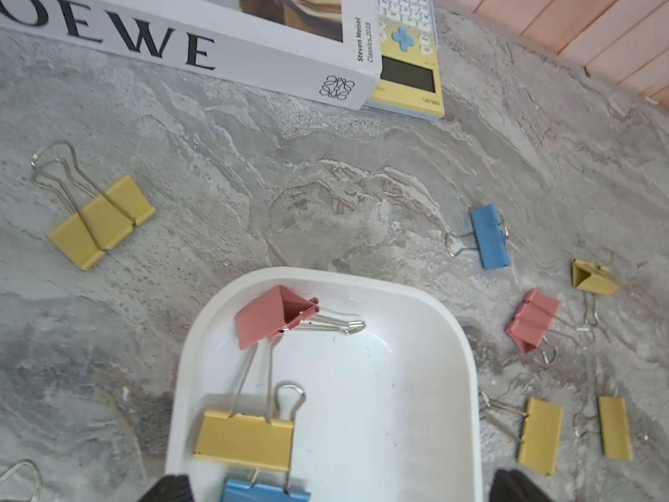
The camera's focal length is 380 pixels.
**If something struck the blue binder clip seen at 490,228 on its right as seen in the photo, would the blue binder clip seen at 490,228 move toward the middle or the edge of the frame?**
the middle

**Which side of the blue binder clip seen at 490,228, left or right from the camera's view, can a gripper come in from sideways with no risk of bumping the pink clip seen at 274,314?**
right

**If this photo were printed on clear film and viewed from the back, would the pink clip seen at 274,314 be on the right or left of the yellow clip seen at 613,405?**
right

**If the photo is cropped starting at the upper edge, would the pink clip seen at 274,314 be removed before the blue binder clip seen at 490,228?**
no

